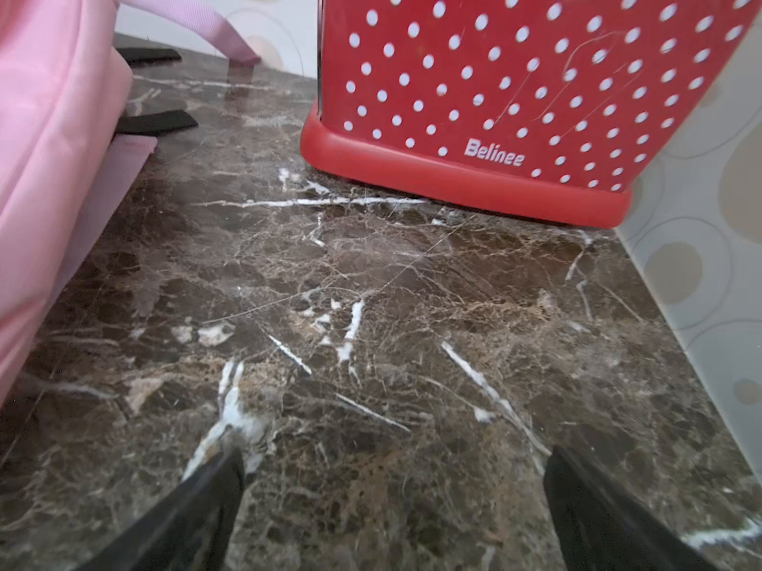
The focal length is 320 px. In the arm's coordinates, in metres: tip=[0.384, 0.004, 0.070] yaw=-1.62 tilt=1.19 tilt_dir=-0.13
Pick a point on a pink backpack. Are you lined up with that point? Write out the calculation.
Pink backpack: at (36, 171)
Spot straight below the gripper: (369, 501)
Error right in the image ≈ -0.147 m
Error up in the image ≈ 0.088 m
Image right, in the arm's axes = (cos(yaw), sin(yaw)) = (cos(-1.62), sin(-1.62)) = (-0.049, -0.999)
Image up, in the arm's axes = (-sin(yaw), cos(yaw)) = (0.999, -0.049)
Move = error right × image right + error up × image up = -0.147 × (-0.049, -0.999) + 0.088 × (0.999, -0.049) = (0.095, 0.143) m
Target = tip + move = (0.384, 0.004) + (0.095, 0.143) = (0.479, 0.147) m
Length of the move = √(0.095² + 0.143²) = 0.172 m
Lined up (within 0.02 m)? 0.172 ≥ 0.02, so no
